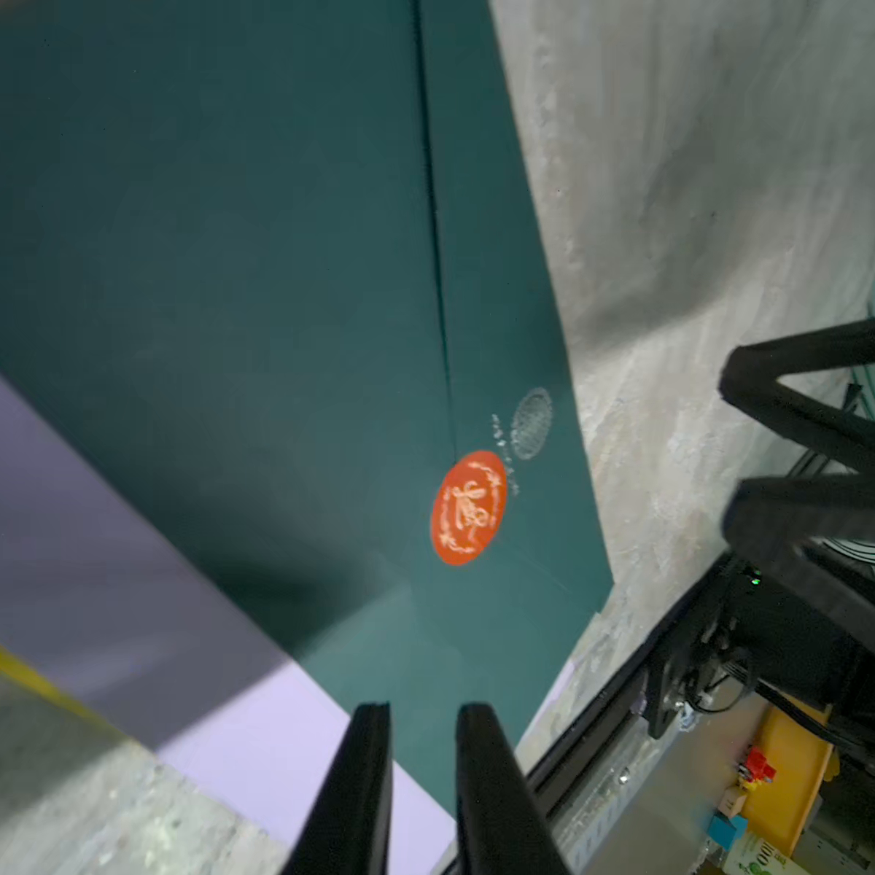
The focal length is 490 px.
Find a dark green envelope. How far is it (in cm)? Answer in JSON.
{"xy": [207, 205], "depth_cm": 7.9}
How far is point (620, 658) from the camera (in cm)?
25.6
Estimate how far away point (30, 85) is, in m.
0.063
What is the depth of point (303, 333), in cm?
9.5
